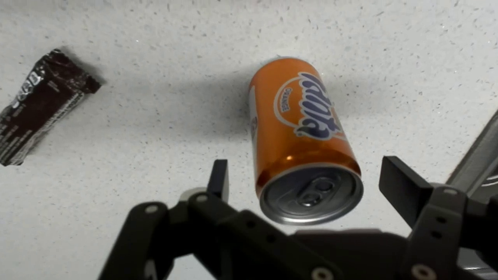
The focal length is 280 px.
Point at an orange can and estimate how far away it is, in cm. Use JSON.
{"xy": [300, 112], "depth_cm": 15.8}
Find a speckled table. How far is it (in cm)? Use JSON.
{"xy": [163, 35], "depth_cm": 19.1}
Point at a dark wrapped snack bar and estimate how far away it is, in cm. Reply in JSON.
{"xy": [42, 101], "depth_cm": 19.3}
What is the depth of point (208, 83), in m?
0.218
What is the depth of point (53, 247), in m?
0.372
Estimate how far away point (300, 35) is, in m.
0.196
